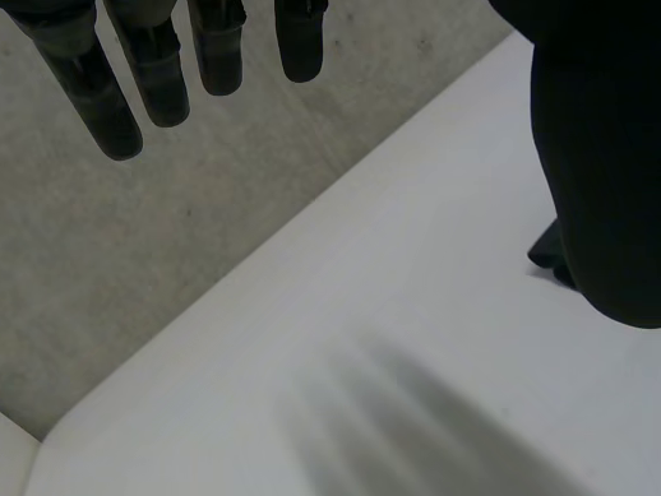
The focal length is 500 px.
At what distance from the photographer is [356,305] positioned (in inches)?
16.28

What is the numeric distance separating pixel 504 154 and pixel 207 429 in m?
0.358

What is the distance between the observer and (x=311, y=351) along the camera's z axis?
0.399 m

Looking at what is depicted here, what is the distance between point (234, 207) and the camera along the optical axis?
700 millimetres

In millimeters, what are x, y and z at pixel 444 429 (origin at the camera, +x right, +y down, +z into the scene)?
(59, 94, 257)

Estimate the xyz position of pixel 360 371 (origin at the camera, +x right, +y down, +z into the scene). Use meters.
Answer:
(0.020, 0.085, 0.339)

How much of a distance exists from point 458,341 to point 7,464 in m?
0.555

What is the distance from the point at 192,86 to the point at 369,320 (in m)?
0.431

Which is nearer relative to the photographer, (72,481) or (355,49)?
(72,481)

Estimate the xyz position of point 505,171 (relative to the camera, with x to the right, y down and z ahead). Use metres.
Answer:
(0.152, -0.066, 0.443)

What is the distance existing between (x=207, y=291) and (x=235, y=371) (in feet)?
0.903

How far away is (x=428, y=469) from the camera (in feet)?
0.796

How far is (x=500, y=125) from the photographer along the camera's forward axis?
0.532m

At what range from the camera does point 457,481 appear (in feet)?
0.749

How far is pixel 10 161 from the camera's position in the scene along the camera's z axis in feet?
1.944

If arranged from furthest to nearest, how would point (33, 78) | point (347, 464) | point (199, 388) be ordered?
point (33, 78) → point (199, 388) → point (347, 464)

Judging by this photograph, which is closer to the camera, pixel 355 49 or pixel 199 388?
pixel 199 388

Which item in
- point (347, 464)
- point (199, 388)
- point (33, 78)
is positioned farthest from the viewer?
point (33, 78)

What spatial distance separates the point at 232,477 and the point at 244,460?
0.043 ft

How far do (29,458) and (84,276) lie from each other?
0.772ft

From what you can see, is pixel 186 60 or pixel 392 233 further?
pixel 186 60

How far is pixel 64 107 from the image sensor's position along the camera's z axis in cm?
60.3

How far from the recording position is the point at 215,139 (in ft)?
2.213
